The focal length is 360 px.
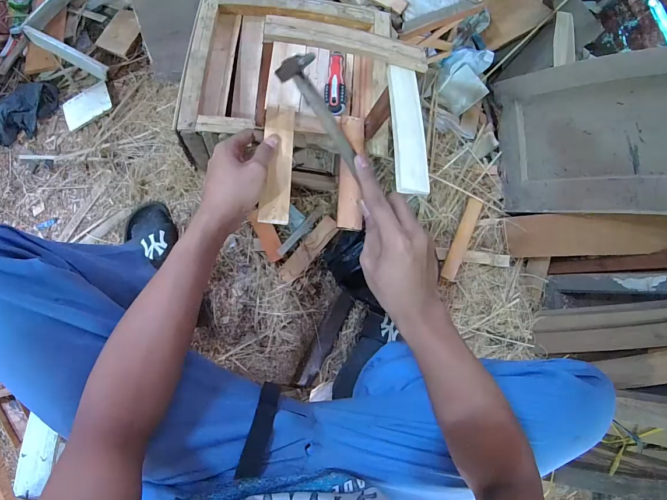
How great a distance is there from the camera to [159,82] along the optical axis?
679mm

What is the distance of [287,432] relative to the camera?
15.53 inches

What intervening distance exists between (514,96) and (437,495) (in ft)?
2.863

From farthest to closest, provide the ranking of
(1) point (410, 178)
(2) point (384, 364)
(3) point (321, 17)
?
(2) point (384, 364), (3) point (321, 17), (1) point (410, 178)

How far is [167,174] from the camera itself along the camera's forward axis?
0.655 m

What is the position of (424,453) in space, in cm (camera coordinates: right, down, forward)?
(12.4, 24.9, 39.0)

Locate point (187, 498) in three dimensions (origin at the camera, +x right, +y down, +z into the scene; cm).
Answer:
(-15.5, 28.2, 31.0)

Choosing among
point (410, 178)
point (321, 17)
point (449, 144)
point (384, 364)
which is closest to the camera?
point (410, 178)

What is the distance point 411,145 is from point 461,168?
1.873 ft

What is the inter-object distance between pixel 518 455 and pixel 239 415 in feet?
1.038

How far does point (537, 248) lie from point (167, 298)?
0.813 metres

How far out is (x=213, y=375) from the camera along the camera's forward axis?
1.267 ft

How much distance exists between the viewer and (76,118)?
626 millimetres

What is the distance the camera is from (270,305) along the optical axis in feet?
2.300

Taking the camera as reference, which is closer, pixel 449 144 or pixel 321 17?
pixel 321 17

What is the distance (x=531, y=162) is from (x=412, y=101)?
61.3 cm

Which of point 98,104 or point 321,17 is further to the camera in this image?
point 98,104

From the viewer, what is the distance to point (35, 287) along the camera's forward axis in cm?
26.7

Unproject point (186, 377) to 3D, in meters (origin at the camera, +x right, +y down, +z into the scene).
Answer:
(-0.165, 0.147, 0.369)

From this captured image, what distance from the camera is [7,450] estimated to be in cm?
52.9

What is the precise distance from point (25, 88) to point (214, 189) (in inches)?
28.38

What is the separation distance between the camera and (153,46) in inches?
23.82
